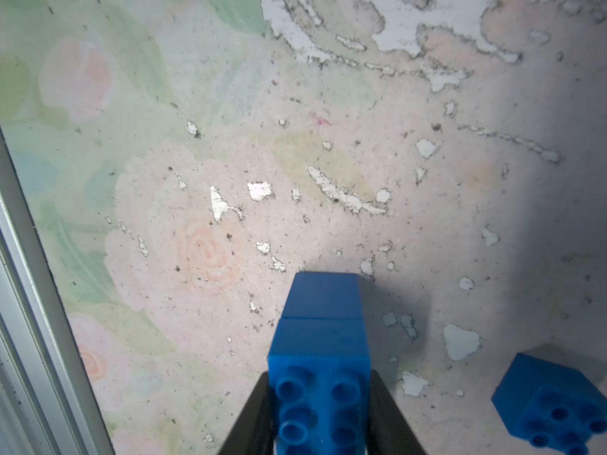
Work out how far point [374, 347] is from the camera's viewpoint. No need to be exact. Looks like 14 centimetres.
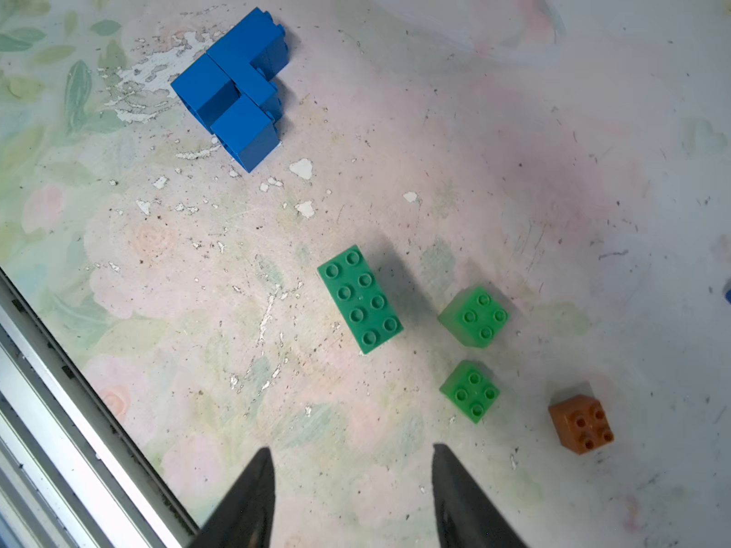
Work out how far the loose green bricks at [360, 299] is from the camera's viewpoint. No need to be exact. Looks like 21 centimetres.
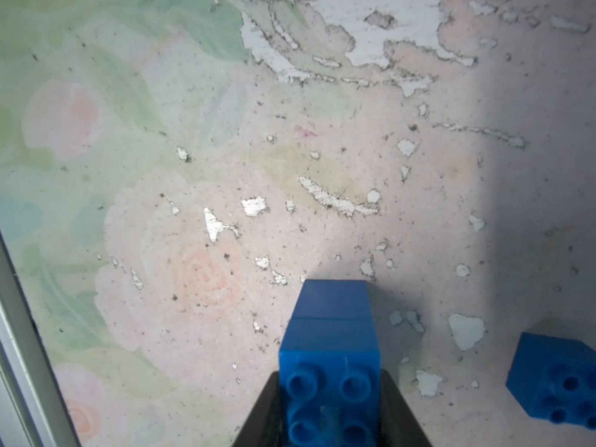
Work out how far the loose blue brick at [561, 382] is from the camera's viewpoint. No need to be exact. Looks like 10 centimetres.
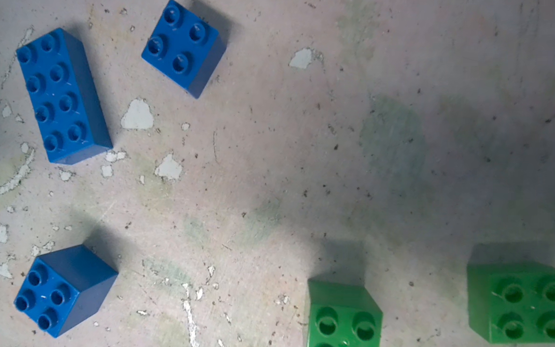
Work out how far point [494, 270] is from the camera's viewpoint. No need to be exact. Looks like 17 centimetres.
